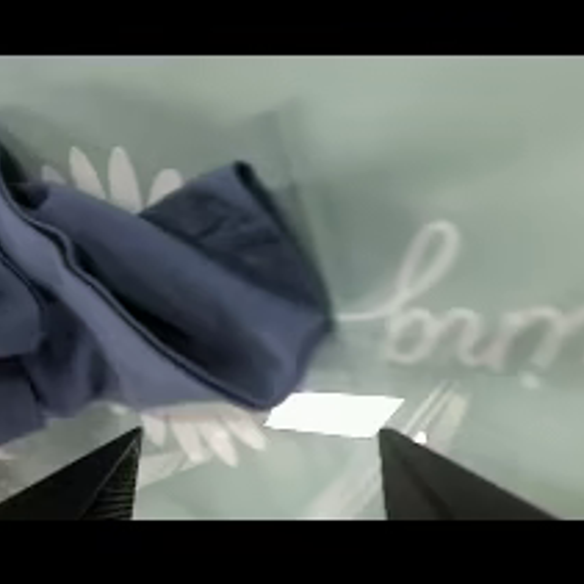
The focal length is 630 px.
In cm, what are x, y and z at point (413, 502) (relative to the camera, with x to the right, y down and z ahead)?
(3.2, 5.5, 16.6)

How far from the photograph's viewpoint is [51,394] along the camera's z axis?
0.27 metres

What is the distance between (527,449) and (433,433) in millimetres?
27

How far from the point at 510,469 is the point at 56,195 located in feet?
0.58

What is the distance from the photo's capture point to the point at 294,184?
0.602ft

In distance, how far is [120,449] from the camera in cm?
17.0

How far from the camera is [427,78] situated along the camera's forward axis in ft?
0.49

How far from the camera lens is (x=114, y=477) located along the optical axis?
0.16 meters

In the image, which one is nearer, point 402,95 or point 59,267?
point 402,95

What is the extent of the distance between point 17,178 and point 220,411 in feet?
0.42

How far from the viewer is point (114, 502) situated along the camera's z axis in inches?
6.43

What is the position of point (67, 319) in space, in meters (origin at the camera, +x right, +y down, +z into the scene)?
(-0.094, 0.012, 0.261)

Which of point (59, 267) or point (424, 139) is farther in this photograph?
point (59, 267)

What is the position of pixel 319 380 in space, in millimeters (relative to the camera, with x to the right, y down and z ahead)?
(9, 29, 210)

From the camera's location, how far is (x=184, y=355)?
0.732 ft

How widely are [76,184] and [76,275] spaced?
4.2 cm

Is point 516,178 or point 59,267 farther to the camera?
point 59,267

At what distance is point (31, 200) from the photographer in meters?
0.24

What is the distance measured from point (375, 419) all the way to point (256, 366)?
43mm

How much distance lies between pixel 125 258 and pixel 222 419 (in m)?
0.07

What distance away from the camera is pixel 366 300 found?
7.30 inches
